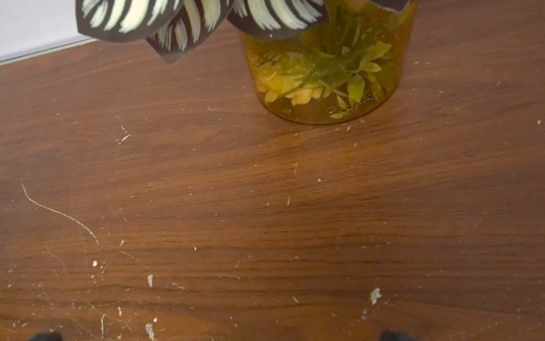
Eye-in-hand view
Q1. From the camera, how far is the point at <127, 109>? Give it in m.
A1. 0.400 m

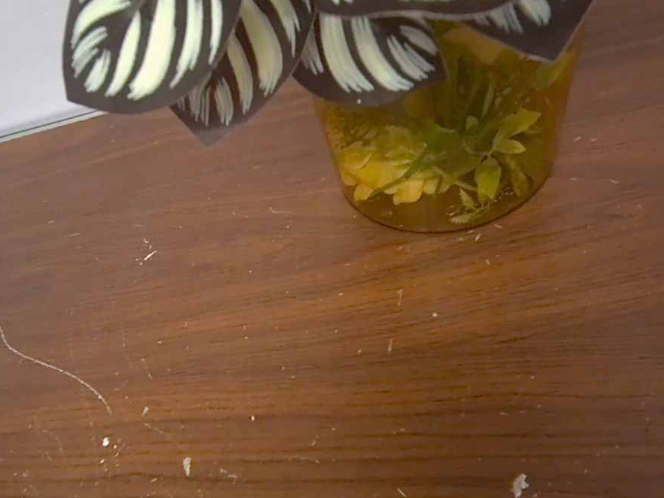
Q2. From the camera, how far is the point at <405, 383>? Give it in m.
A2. 0.271 m

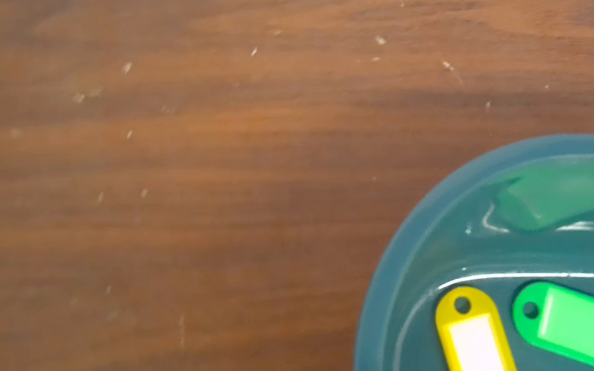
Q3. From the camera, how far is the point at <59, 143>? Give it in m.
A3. 0.173 m

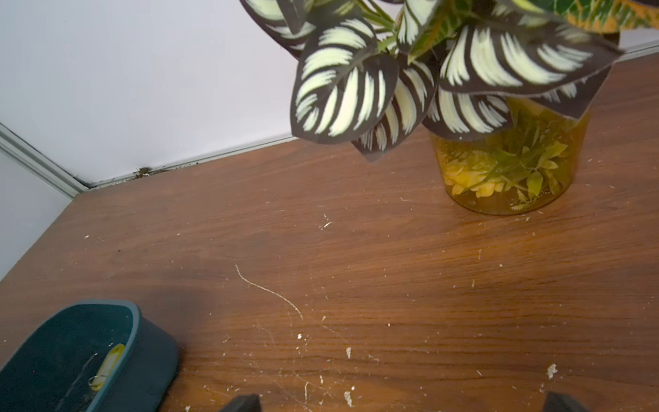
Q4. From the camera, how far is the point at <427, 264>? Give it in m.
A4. 0.301 m

